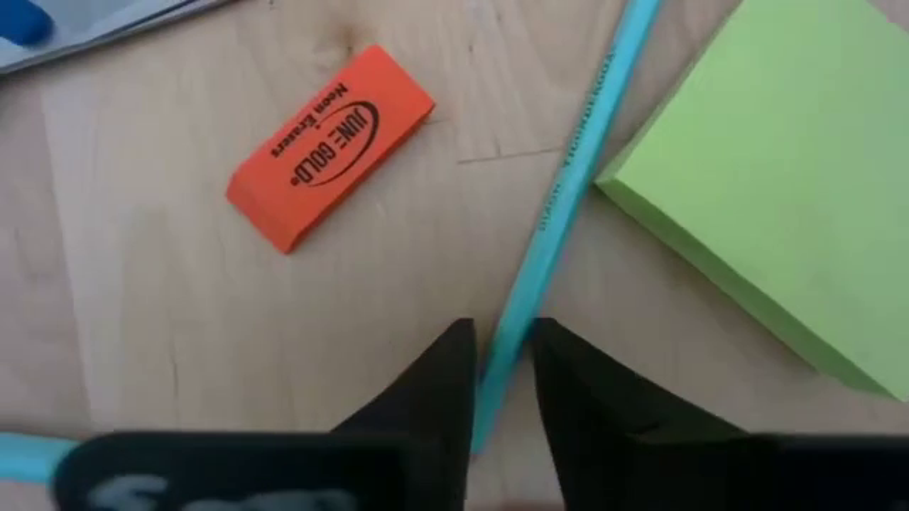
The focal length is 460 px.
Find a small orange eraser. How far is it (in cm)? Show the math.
Location: (310, 163)
Opposite edges: (252, 220), (405, 73)
Span in the image = sqrt((405 - 252)^2 + (220 - 73)^2) = 212 px
Real span: about 4.5 cm
Distance from the camera = focal length * real span / span in the image = 460 * 4.5 / 212 = 9.8 cm
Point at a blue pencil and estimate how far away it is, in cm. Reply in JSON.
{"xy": [578, 165], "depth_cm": 10.2}
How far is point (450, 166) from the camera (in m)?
0.10
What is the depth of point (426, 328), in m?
0.10
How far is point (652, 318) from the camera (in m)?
0.11
